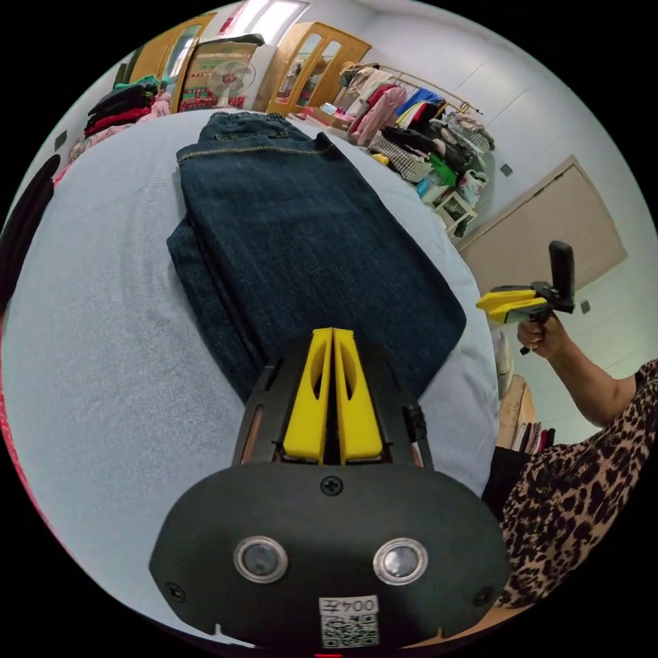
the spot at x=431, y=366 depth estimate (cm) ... 21
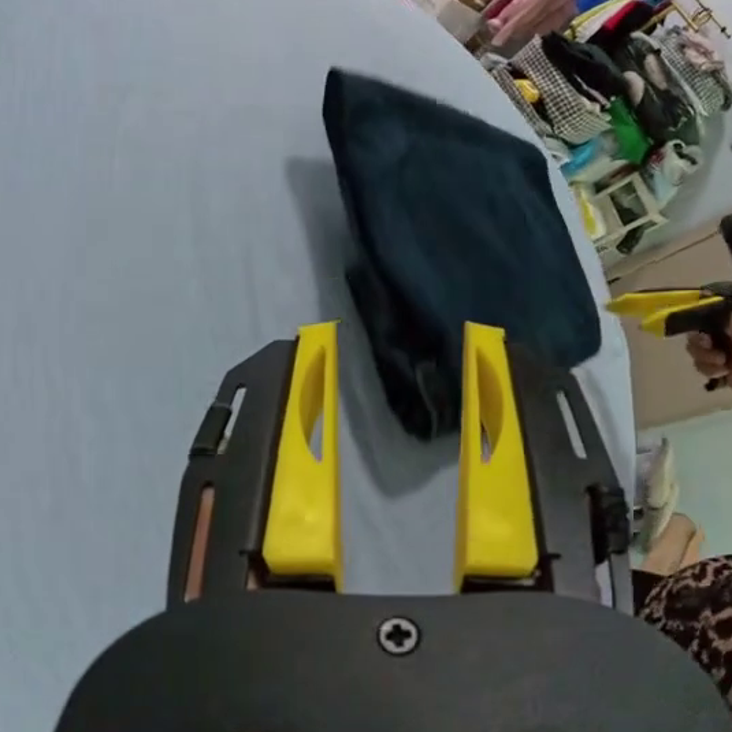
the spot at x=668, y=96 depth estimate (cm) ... 110
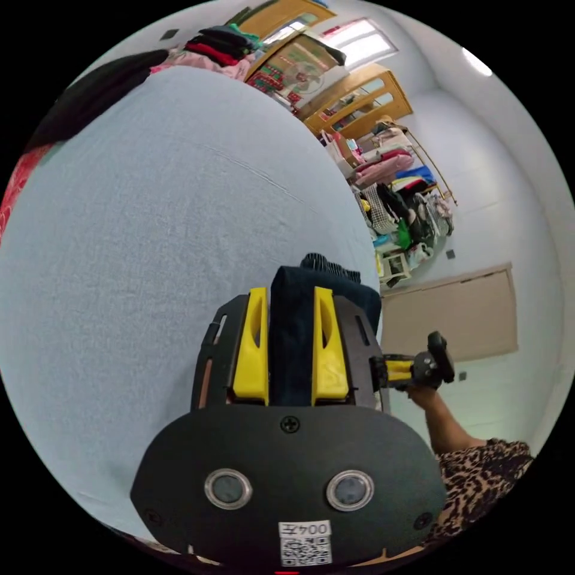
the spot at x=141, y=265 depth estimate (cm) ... 14
